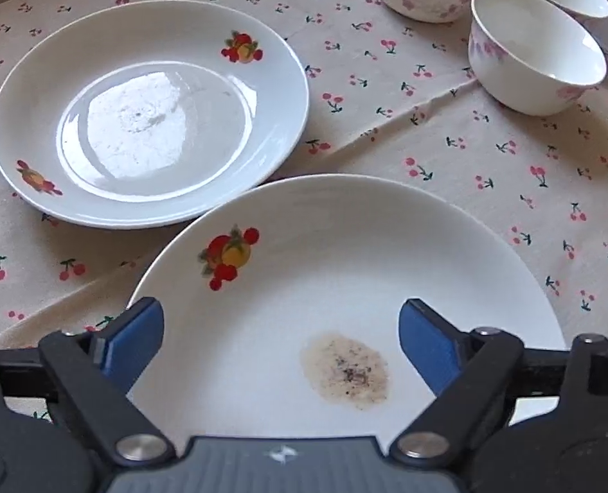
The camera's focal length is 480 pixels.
Question: Depth estimate for point x=370, y=355, please.
Answer: about 20.4cm

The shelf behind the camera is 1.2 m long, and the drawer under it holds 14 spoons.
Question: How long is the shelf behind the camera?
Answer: 1.2 m

Question: Tell me the distance from the camera to the tablecloth @ x=417, y=122.
Answer: about 29.2cm

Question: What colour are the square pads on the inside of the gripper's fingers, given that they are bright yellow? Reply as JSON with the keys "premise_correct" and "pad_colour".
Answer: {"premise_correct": false, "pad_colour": "blue"}

Question: Assess if point x=283, y=91 is at a larger distance from the camera than point x=342, y=325.
Answer: yes

Question: For this image, determine the depth of the clean plate @ x=150, y=112.
Answer: about 27.4cm

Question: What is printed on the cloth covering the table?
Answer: It has a scattered print of small red and pink cherries with green stems and leaves.

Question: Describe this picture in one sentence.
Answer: A gripper with blue pads is over a white plate with a brownish stain, with another plate and some small white cups or bowls nearby on a patterned cloth.

